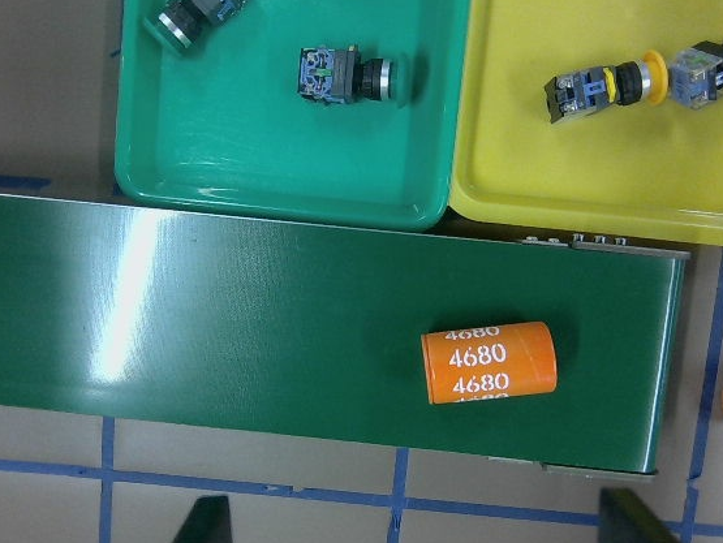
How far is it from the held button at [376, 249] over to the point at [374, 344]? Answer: Not in this picture.
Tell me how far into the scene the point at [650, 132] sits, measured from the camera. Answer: 46.5 cm.
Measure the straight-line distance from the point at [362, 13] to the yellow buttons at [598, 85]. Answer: 18.3 cm.
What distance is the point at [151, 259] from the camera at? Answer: 42.1 cm.
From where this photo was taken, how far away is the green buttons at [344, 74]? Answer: 43.7 cm.
